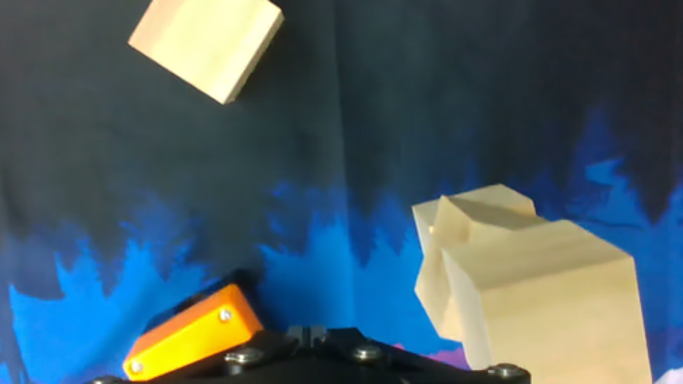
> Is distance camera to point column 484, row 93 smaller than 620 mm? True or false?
true
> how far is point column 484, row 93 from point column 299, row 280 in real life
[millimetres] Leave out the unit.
173
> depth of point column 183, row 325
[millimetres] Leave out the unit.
365
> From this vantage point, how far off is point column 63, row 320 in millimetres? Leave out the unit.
418
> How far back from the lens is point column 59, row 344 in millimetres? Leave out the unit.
421
